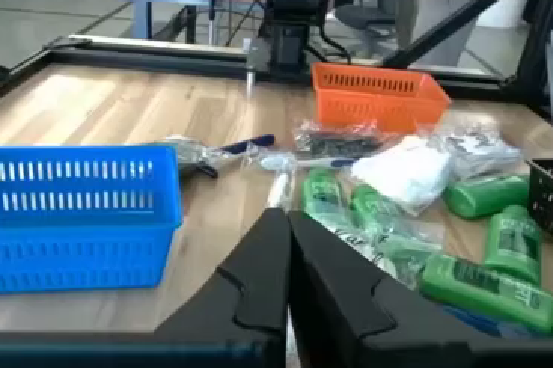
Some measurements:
Operator: Is the green bottles less than 20 centimeters away from the gripper tips or not? Yes or no?
Robot: No.
Operator: What's the distance from my viewpoint to the white packet?
Robot: Roughly 45.5 centimeters.
Operator: left or right of the gripper, the white packet?
Robot: Right.
